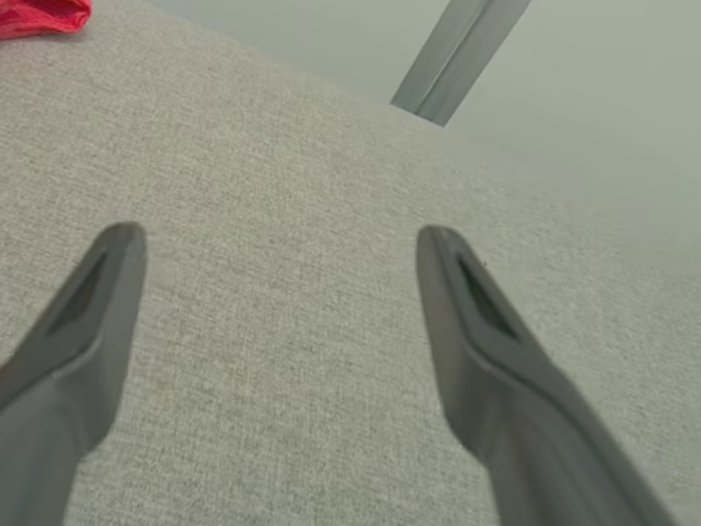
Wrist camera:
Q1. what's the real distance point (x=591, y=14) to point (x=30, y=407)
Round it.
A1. approx 31 inches

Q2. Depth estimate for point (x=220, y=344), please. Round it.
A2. 10 inches.

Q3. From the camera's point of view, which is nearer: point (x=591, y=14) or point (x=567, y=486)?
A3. Point (x=567, y=486) is closer to the camera.

